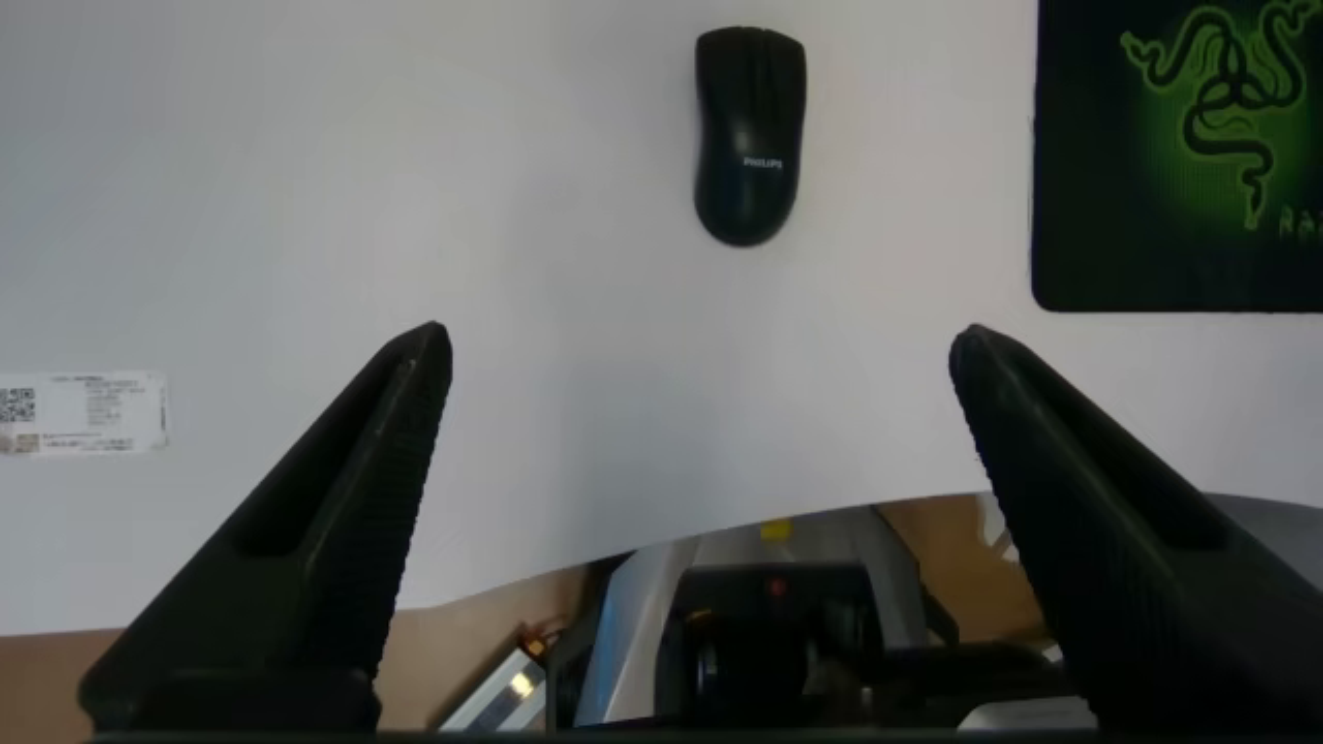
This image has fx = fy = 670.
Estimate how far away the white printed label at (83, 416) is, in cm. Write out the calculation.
Physical size ≈ 4.0 cm
Opposite edges: (82, 372), (84, 456)
Size in the image = √((84 - 82)² + (456 - 372)²) = 84 px
Depth = focal length · physical size / size in the image = 670 · 4.0 / 84 = 31.9 cm
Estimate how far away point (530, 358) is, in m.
0.348
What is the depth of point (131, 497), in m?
0.315
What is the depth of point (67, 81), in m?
0.305
